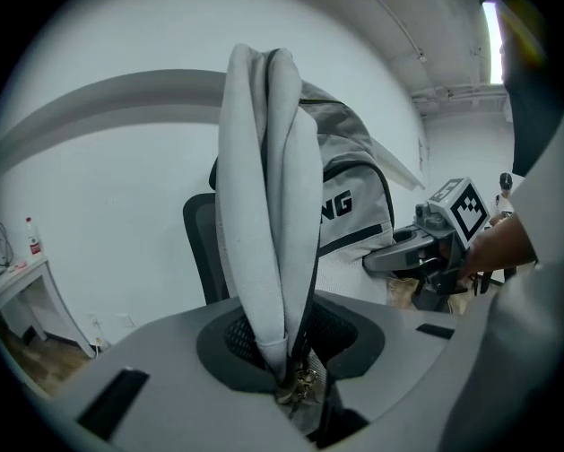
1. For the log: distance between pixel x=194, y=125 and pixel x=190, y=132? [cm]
4 centimetres
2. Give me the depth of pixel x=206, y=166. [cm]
51 centimetres
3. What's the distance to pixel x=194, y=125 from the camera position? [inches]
18 inches
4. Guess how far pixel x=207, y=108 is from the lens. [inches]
18 inches
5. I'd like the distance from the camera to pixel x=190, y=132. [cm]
45 centimetres
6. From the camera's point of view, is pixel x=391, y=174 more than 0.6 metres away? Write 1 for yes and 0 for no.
1
